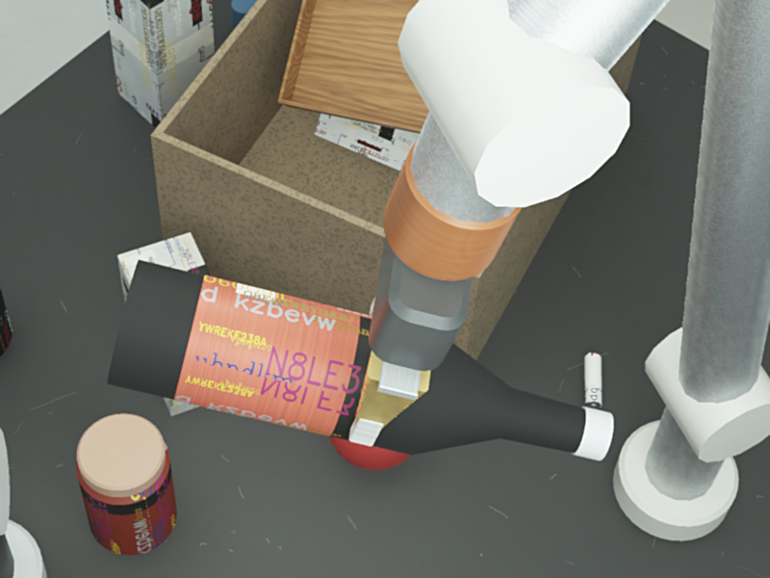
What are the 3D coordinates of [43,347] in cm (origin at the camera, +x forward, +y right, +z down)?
(133.8, -29.9, 5.1)

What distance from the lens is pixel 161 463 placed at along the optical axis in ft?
3.780

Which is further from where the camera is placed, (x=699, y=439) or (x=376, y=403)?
(x=699, y=439)

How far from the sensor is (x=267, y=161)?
1.466 metres

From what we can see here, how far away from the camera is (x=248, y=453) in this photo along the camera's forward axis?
128.9 centimetres

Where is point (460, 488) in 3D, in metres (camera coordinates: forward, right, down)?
(1.280, 0.063, 0.168)

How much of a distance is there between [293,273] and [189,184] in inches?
4.63

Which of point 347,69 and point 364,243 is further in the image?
point 347,69

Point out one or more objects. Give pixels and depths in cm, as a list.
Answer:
- bottle (317, 370): 87.8 cm

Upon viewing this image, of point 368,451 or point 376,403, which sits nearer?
point 376,403

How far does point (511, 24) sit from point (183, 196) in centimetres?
69.2

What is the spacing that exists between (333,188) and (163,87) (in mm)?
186

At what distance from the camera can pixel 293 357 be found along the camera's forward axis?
34.52 inches

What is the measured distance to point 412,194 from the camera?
734mm

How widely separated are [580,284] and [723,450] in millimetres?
298

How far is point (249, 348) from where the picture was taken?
0.873m

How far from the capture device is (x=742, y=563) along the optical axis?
125.5cm

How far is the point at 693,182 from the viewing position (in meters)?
1.482
